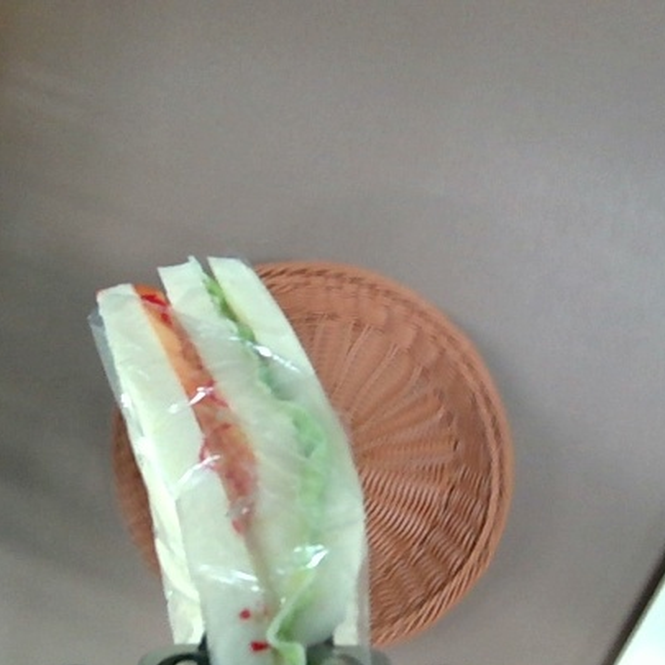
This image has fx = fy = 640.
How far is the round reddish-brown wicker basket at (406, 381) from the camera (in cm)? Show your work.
Real size ~ 24.4 cm
Opposite edges: (358, 267), (461, 596)
Size in pixels = sqrt((461 - 358)**2 + (596 - 267)**2) = 345 px
Distance from the camera = focal length * real size / size in pixels = 640 * 24.4 / 345 = 45.3 cm
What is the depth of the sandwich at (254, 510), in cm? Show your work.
Real size ~ 4.6 cm
Opposite edges: (155, 536), (358, 484)
Size in pixels = sqrt((358 - 155)**2 + (536 - 484)**2) = 210 px
Distance from the camera = focal length * real size / size in pixels = 640 * 4.6 / 210 = 14.0 cm
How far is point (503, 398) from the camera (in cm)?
47.8
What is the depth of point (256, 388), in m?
0.14
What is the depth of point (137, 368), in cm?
14.8
